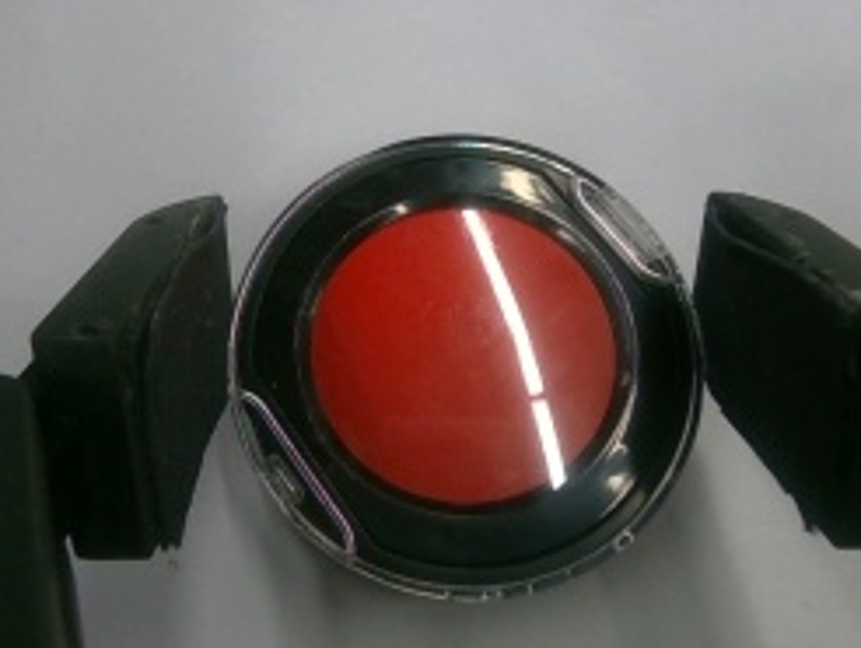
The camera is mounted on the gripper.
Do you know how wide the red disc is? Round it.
3 cm

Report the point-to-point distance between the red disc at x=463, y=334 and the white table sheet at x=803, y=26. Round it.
10 cm

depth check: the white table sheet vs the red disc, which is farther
the white table sheet

